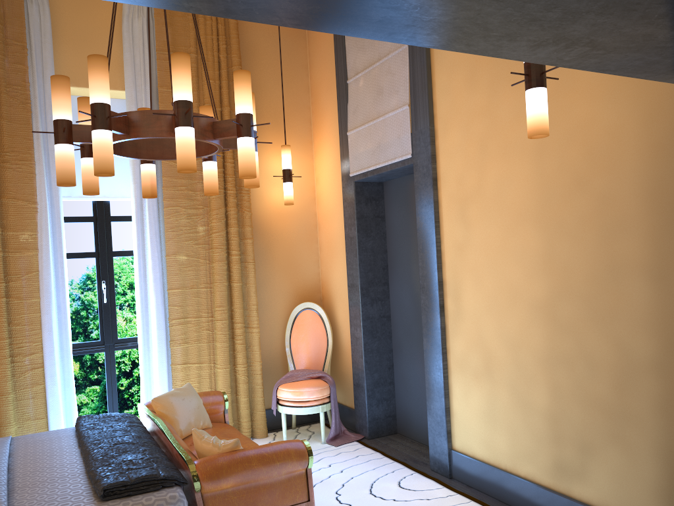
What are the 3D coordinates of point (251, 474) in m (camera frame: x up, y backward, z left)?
(-1.00, -2.80, 0.41)

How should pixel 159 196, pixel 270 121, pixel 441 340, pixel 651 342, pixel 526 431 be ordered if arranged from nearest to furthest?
pixel 651 342 < pixel 526 431 < pixel 441 340 < pixel 159 196 < pixel 270 121

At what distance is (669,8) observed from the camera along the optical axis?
151 cm

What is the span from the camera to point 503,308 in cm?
344

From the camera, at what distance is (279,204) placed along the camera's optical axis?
542cm

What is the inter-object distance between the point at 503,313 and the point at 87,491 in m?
2.37

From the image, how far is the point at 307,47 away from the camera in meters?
5.58

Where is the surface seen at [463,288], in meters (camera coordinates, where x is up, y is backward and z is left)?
(-0.15, -3.75, -0.81)

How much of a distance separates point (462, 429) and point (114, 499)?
2.23m

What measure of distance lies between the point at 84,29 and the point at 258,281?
8.19 ft

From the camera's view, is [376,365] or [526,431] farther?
[376,365]

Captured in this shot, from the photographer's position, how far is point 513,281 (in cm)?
336

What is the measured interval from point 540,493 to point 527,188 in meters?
1.69

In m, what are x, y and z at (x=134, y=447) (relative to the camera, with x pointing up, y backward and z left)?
(-0.94, -3.02, 1.05)

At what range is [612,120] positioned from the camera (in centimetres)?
274

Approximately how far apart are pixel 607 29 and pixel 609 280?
4.87ft

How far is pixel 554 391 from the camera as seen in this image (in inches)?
123

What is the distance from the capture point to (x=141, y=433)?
11.0ft

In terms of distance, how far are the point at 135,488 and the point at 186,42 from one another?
146 inches

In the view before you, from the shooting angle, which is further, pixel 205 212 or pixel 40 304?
pixel 205 212

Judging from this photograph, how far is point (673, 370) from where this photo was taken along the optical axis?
2542mm

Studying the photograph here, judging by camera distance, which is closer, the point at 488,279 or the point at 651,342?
the point at 651,342

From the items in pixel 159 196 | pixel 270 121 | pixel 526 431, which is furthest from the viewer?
pixel 270 121
